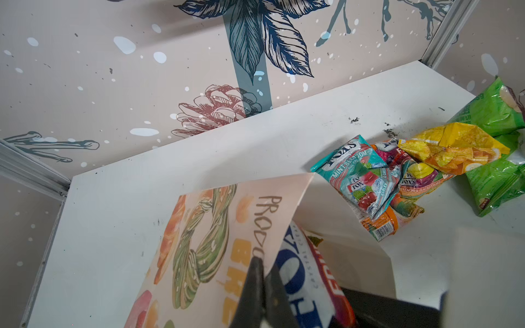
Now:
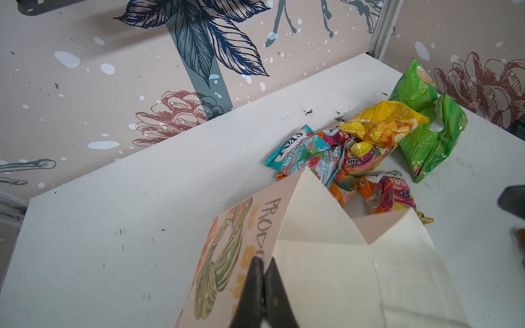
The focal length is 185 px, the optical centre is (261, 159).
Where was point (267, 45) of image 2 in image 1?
[318, 45]
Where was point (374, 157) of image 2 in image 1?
[434, 181]
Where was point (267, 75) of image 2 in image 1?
[312, 75]
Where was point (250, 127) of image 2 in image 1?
[290, 129]
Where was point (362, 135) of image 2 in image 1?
[425, 157]
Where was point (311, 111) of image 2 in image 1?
[357, 119]
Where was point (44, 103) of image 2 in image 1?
[98, 87]
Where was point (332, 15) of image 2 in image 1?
[392, 18]
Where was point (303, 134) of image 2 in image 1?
[356, 146]
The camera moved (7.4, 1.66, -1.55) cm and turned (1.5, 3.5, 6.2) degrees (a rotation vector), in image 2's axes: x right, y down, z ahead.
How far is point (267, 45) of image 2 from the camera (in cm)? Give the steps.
Match in image 1: (318, 45)
Lens distortion: small, but non-square pixels can throw off triangulation
Depth by eye ≈ 52.7 cm
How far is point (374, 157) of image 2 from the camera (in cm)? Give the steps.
Match in image 1: (434, 181)
Lens distortion: small
Without the rotation = (434, 181) rotated by (-1.5, -3.5, -6.2) degrees = (416, 167)
Shift in x = 416 − 374 = 42 px
Pixels from centre = 416 − 261 = 155 px
Depth = (focal length × move right − pixels from centre × move ahead) / shift = (185 × 7.4 − 155 × (-1.55)) / 42 = (1369 − (-240.25)) / 42 = 1609.25 / 42 = 38.3 cm
